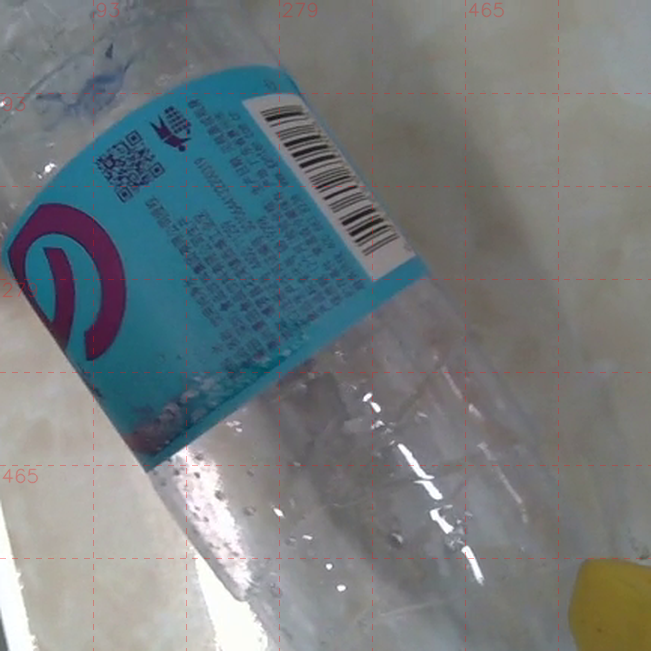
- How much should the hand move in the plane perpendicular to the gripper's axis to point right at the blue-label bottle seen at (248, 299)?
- 0.5 centimeters left and 4.2 centimeters up.
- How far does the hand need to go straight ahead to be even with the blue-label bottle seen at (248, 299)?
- ~1.8 centimeters.
